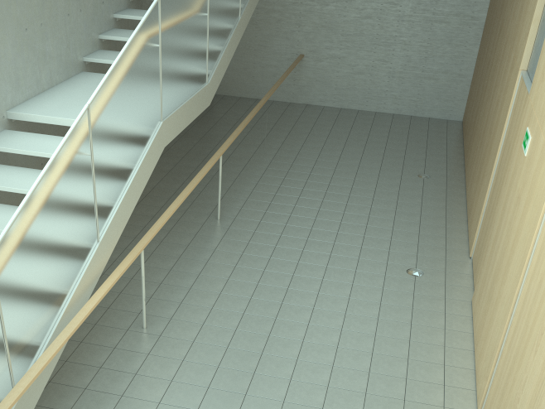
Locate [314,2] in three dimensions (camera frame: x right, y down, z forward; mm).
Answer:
(698, -3396, 13653)

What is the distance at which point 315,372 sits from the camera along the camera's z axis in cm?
602

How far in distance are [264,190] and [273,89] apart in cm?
212

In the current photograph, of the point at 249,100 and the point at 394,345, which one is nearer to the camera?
the point at 394,345

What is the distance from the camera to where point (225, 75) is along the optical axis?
14.4m

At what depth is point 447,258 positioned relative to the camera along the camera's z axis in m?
8.37

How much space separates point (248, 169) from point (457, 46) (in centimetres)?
492

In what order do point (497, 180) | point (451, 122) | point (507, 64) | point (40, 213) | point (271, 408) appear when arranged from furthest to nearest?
point (451, 122) > point (507, 64) > point (497, 180) > point (271, 408) > point (40, 213)

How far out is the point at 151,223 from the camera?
8.72 m

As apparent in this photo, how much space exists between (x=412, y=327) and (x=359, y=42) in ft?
25.9

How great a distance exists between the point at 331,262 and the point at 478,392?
2.64 meters

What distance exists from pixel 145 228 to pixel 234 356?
2902mm

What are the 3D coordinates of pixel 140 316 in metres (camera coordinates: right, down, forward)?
(-1.27, 1.05, 6.69)

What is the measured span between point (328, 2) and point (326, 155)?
3360mm

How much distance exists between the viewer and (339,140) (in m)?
12.3

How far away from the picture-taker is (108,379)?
5.70 metres

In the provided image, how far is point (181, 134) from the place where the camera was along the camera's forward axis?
12.1m

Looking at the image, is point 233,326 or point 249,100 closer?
point 233,326

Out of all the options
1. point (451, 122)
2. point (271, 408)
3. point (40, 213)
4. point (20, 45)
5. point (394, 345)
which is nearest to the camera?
point (40, 213)

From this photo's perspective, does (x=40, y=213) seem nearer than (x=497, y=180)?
Yes

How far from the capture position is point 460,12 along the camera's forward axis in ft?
43.5

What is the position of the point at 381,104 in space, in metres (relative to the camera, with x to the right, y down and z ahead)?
(1.99, -1.74, 14.00)

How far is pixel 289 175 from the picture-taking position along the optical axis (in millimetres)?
10585
